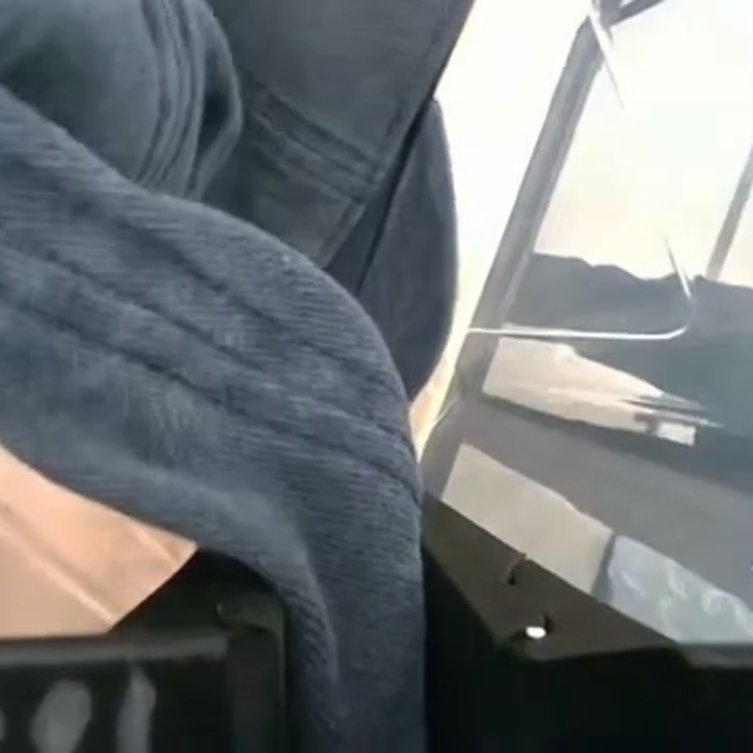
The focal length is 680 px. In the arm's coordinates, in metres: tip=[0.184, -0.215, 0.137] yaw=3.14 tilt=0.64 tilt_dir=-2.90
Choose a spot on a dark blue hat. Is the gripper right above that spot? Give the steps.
Dark blue hat: pixel (134, 314)
Where the gripper would land: (77, 376)
Gap right in the image ~ -0.035 m, after correcting for the viewing angle (in raw pixels, the point is right of the landing spot)
Gap up in the image ~ 0.032 m
Image right, in the arm's axes = (cos(yaw), sin(yaw)) = (cos(3.14), sin(3.14)) = (-1.000, 0.002)
Image up, in the arm's axes = (-sin(yaw), cos(yaw)) = (-0.002, -1.000)
Move = gap right * image right + gap up * image up = -0.035 * (-1.000, 0.002) + 0.032 * (-0.002, -1.000) = (0.035, -0.032) m
Target = tip + move = (0.184, -0.215) + (0.035, -0.032) = (0.219, -0.247) m
Distance to move = sqrt(0.035**2 + (-0.032)**2) = 0.047 m
Lined up (within 0.02 m)? 0.047 >= 0.02, so no
